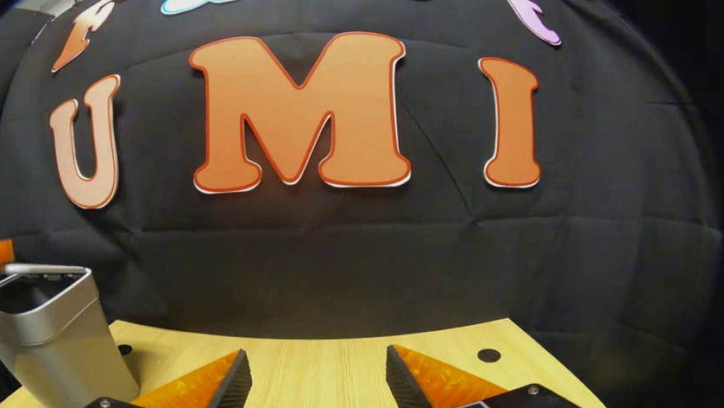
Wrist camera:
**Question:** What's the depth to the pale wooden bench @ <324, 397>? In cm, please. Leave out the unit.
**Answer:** 35.0

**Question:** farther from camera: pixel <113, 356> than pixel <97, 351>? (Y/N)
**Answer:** Y

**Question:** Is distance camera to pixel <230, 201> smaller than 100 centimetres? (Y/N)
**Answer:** Y

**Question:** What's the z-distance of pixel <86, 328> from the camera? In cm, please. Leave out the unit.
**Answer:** 19.0

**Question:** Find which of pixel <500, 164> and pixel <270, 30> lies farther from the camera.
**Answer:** pixel <500, 164>

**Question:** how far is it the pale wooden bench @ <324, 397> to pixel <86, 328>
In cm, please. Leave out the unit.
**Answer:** 39.7

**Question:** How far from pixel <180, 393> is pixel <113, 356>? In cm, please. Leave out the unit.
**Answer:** 38.6

